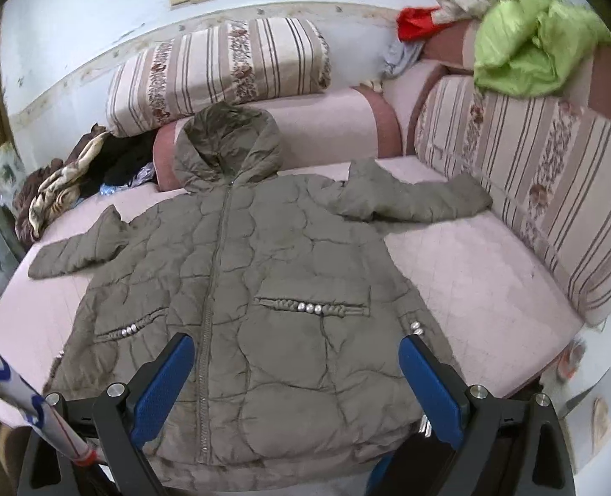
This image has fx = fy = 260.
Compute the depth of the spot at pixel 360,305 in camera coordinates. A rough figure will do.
Somewhere near 29 centimetres.
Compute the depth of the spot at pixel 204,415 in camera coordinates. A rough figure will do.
Somewhere near 20 centimetres.
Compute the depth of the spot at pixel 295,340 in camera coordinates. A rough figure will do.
Somewhere near 26 centimetres.
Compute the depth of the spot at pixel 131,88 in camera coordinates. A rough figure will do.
Somewhere near 59 centimetres.
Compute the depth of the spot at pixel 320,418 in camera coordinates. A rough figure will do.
Somewhere near 20 centimetres.
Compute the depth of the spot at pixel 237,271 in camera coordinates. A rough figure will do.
Somewhere near 37 centimetres.
